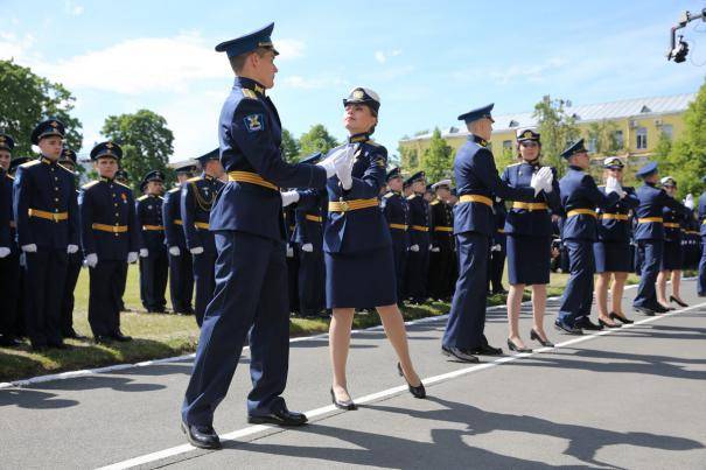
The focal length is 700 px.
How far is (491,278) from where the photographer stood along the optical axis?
47.7ft

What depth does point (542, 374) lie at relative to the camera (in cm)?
614

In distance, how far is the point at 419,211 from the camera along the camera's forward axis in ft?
42.0

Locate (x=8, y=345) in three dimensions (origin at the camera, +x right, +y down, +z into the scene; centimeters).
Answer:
(-371, 119, 754)

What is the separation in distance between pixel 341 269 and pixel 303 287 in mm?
5271

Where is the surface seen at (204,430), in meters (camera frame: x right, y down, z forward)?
(-0.84, 1.11, 3.96)

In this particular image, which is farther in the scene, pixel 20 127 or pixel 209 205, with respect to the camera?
pixel 20 127

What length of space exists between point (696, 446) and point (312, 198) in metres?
2.89

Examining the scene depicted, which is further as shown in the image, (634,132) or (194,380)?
(634,132)

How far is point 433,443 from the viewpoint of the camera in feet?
13.3

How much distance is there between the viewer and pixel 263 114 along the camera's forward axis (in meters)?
4.05

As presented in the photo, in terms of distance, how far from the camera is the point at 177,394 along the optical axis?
5.41m

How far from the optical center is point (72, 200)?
7.65 metres

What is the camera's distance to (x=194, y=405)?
3.97 metres

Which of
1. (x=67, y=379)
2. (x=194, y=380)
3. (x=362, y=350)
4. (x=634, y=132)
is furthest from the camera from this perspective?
(x=634, y=132)

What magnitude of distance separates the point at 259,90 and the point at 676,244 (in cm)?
1052

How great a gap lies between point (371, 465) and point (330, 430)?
704mm

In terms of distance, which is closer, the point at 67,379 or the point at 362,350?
the point at 67,379

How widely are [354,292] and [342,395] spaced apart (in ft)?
2.41

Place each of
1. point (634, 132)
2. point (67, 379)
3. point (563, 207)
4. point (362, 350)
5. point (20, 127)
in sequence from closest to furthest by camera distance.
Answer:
1. point (67, 379)
2. point (362, 350)
3. point (563, 207)
4. point (20, 127)
5. point (634, 132)

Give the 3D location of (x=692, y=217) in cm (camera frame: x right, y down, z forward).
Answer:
(791, -41, 1628)

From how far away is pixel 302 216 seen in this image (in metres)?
10.3

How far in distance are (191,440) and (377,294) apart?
167cm
